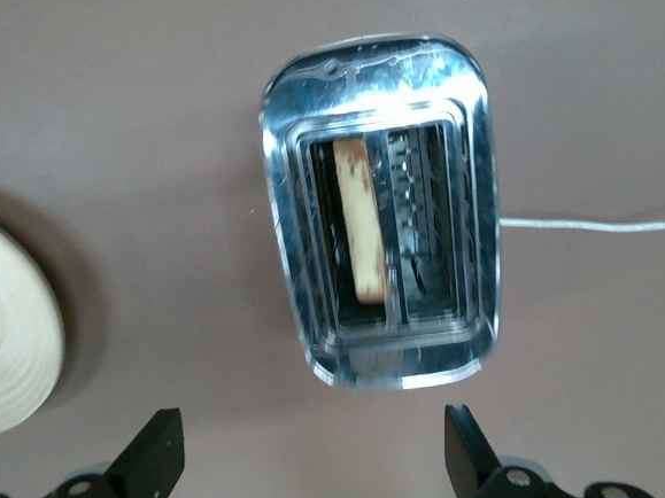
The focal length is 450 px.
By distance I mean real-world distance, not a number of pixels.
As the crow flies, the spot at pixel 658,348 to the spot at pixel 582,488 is 220 mm.
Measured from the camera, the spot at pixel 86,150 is 485 mm away.
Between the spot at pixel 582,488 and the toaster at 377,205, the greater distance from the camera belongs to the spot at pixel 582,488.
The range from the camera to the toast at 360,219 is 294 mm.
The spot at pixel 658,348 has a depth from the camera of 509 mm.
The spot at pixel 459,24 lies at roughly 423 mm from the camera.
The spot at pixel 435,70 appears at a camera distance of 269 mm.
